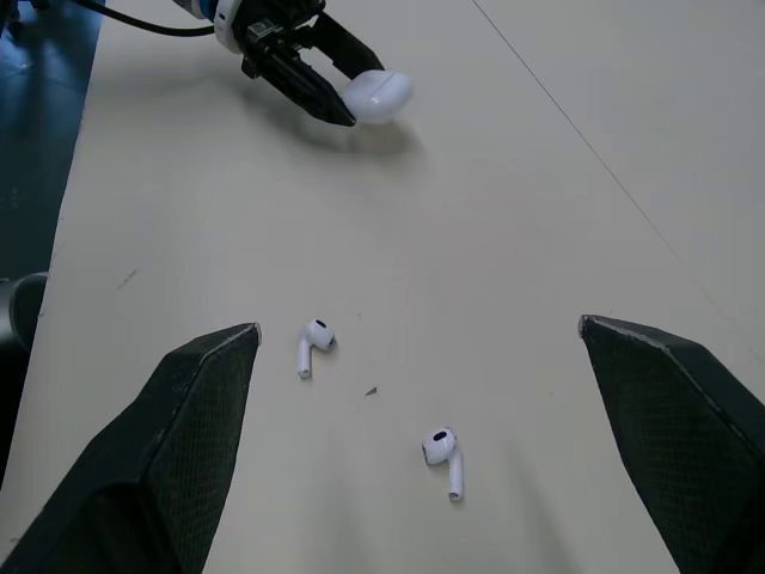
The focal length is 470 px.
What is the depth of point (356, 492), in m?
0.199
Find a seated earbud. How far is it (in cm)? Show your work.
Location: (375, 95)
Endpoints: (355, 116), (397, 73)
Apparent size = √((397 − 355)² + (116 − 73)²) = 60 px
Physical size ≈ 4.1 cm
Distance from the camera = focal length × physical size ÷ apparent size = 470 × 4.1 ÷ 60 = 32.1 cm
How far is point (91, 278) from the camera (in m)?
0.249
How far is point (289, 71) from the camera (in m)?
0.306
